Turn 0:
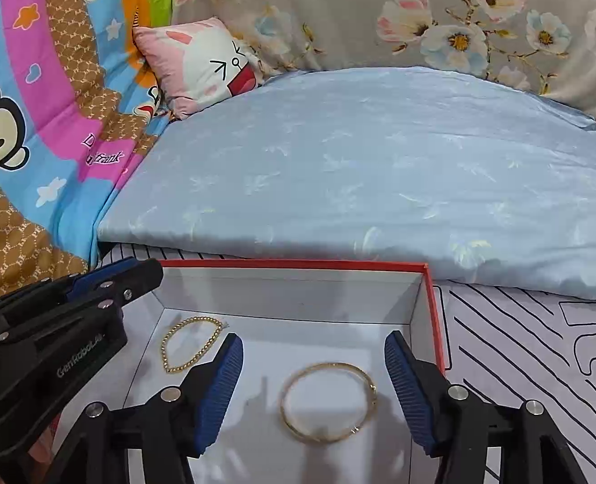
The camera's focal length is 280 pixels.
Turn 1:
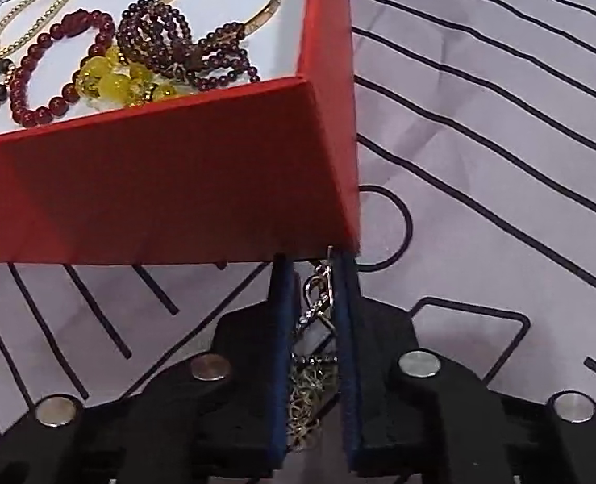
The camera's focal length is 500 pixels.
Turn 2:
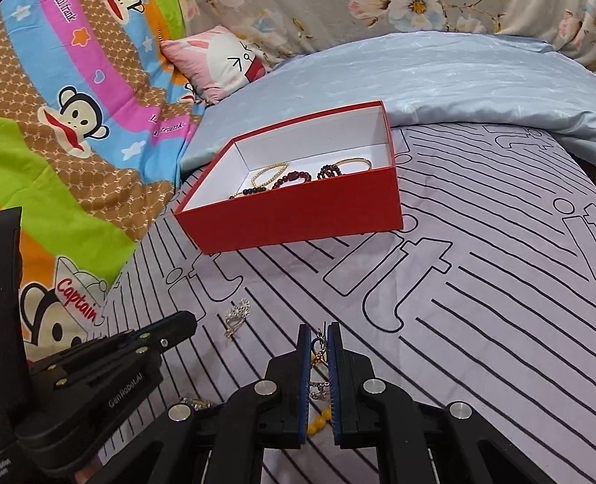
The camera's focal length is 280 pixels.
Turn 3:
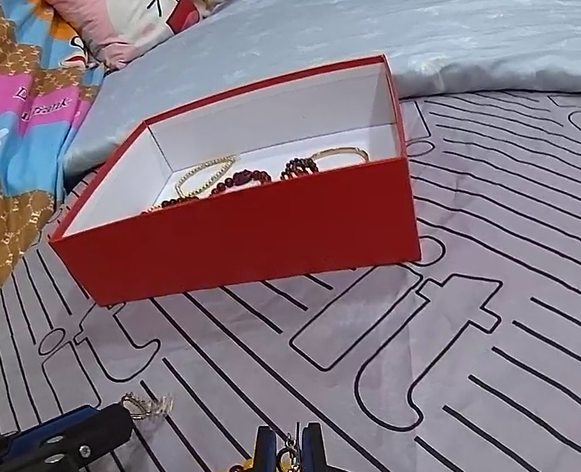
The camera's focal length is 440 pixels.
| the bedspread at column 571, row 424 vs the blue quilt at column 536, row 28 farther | The blue quilt. |
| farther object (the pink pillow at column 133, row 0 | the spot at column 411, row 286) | The pink pillow at column 133, row 0. |
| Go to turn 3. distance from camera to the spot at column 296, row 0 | 34.3 in. |
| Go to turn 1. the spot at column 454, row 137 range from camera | 5.4 in. |
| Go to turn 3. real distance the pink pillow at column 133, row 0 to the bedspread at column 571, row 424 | 43.0 in. |
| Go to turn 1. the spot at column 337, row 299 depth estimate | 4.2 in. |
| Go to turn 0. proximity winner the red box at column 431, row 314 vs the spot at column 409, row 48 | The red box at column 431, row 314. |
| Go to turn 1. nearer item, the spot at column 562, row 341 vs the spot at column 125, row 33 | The spot at column 562, row 341. |
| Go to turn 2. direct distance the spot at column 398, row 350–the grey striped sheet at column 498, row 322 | 2.9 in. |
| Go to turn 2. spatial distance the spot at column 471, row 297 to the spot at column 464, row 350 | 1.6 in. |
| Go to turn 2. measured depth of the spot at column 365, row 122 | 13.5 in. |
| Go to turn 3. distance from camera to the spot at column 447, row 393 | 6.7 in. |
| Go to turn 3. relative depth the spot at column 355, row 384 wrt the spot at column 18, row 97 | -16.1 in. |
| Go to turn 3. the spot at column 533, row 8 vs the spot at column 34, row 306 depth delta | 6.7 in. |
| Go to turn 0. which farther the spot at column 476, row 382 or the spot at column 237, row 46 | The spot at column 237, row 46. |
